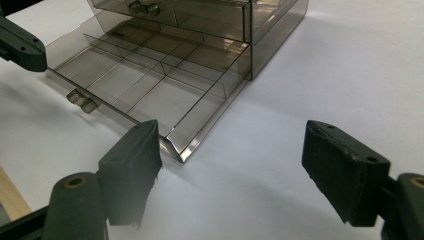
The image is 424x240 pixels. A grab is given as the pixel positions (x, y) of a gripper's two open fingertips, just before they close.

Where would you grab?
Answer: [[76, 124], [109, 97]]

